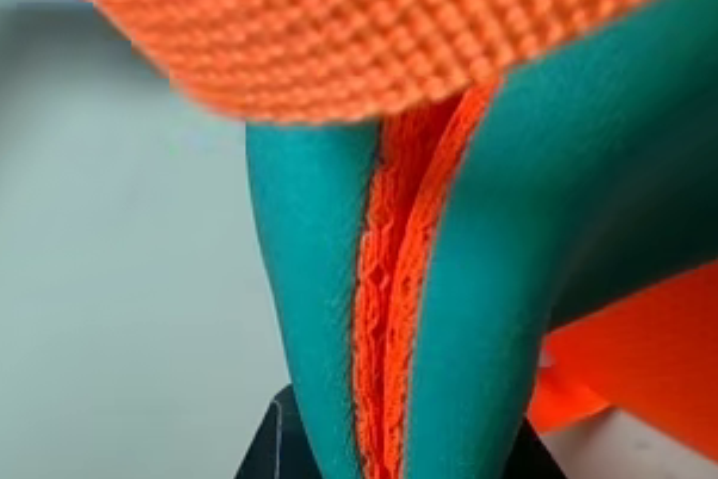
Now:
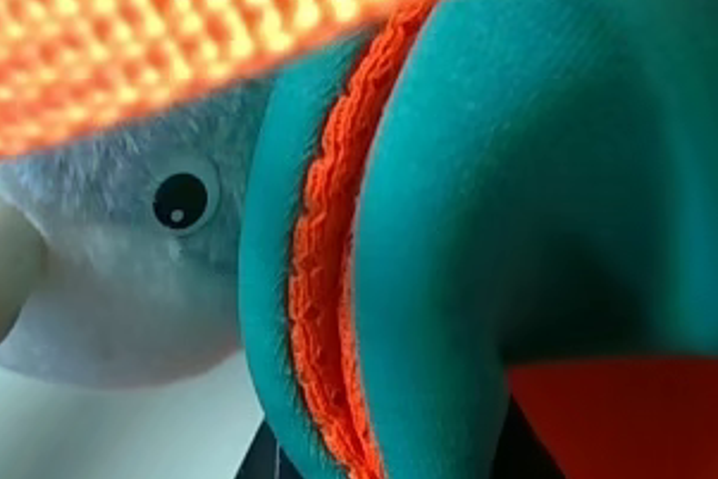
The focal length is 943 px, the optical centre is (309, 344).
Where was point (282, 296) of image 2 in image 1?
moved
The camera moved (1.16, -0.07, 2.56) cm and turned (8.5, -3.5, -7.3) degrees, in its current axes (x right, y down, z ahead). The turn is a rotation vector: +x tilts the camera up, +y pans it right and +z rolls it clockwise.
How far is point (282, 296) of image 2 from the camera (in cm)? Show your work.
In image 1: it moved, so can't triangulate
Depth by eye ≈ 8.5 cm
